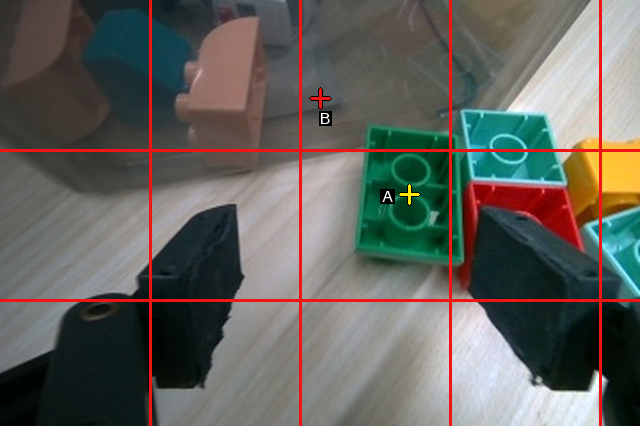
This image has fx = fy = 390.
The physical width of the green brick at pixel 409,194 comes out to 1.2 inches.
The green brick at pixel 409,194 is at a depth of 4.9 inches.
